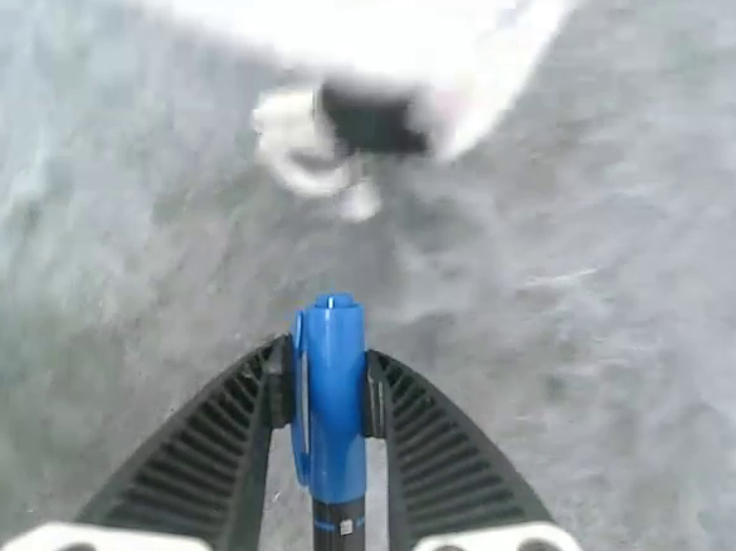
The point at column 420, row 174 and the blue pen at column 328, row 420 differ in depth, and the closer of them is the blue pen at column 328, row 420.
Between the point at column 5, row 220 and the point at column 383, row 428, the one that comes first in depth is the point at column 383, row 428.
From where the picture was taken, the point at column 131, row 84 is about 20.1 cm away.
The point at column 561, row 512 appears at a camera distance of 21.7 cm.
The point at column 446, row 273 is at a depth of 21.1 cm.
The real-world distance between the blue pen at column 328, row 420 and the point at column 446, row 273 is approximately 10.2 cm.
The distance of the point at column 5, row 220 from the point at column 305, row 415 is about 14.5 cm.
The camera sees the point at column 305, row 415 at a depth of 12.5 cm.
